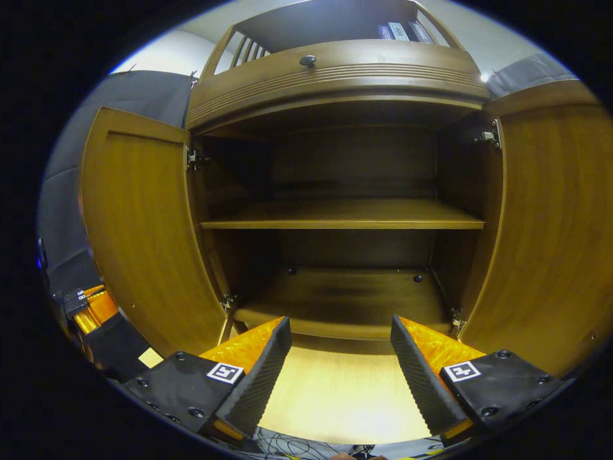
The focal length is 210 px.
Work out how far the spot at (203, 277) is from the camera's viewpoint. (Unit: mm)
406 mm
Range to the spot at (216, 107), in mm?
298 mm
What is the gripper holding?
The gripper isn't holding anything.
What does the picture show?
A fisheye view of an open, empty wooden cabinet with a shelf inside, with two black and orange gripper fingers in front of it.
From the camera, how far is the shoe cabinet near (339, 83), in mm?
226 mm
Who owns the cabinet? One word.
Unknown
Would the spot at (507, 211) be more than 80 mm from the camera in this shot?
yes
